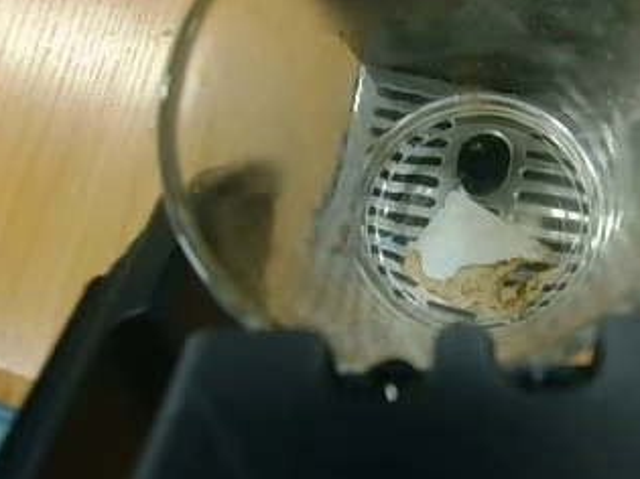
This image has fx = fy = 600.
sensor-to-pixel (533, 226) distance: 0.145 m
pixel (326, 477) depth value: 0.050 m
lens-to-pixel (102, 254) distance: 0.228 m
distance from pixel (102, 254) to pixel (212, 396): 0.182 m
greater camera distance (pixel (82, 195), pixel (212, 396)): pixel (82, 195)
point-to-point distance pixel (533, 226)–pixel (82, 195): 0.163 m
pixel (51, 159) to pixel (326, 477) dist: 0.222 m
